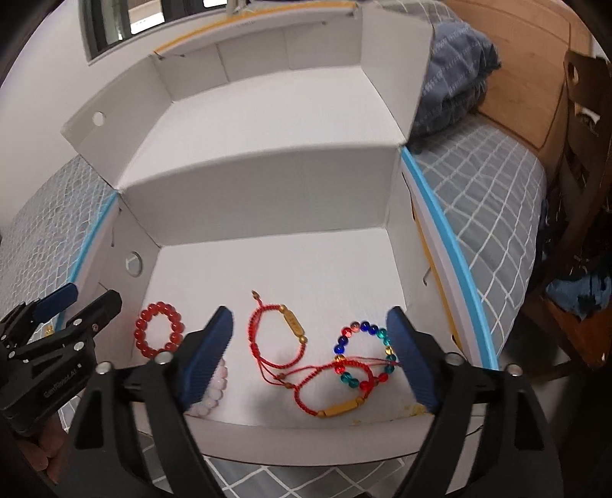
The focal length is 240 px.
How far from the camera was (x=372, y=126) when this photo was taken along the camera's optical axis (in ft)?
0.672

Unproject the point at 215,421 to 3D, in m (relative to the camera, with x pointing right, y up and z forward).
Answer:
(-0.093, -0.165, 0.169)

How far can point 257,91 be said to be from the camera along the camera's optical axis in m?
0.268

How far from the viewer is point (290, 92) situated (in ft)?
0.834

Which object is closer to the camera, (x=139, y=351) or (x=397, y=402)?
(x=397, y=402)

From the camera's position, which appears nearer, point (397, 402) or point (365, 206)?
point (397, 402)

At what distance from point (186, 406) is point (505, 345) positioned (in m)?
0.329

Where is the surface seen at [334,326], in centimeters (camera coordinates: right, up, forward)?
(2.2, -7.5, 22.1)

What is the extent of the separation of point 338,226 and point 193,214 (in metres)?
0.176

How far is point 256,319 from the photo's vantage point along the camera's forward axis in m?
0.229

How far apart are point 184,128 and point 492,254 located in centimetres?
43.8

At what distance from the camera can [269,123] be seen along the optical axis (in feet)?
0.722

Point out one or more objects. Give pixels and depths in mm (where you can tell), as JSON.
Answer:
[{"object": "crumpled blue blanket", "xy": [456, 73], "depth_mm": 269}, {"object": "wooden chair", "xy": [581, 125]}]

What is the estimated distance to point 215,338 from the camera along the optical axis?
0.087 metres

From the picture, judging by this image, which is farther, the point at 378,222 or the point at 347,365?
the point at 378,222

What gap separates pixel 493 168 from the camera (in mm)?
346

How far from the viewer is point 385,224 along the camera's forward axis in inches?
11.04

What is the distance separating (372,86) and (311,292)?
27.6 cm
